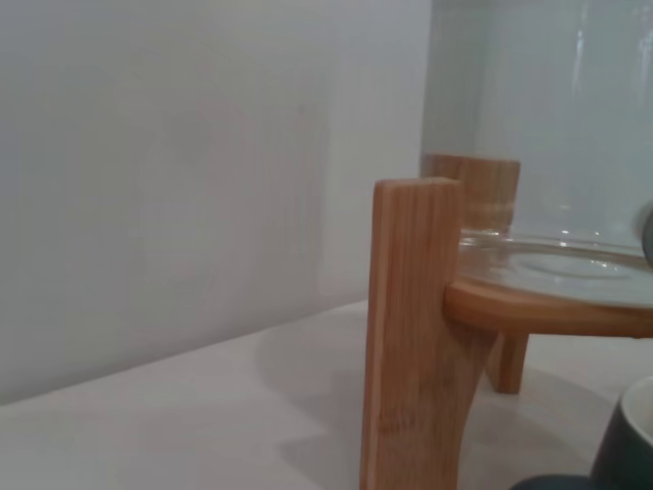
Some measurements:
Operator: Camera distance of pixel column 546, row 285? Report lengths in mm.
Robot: 255 mm
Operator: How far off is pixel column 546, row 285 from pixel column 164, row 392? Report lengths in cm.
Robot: 23.4 cm
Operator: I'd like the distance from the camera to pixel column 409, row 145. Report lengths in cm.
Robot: 56.6 cm
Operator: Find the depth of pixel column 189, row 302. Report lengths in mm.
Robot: 438 mm
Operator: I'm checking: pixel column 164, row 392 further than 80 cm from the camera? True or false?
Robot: false
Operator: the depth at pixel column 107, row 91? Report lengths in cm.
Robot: 35.7 cm
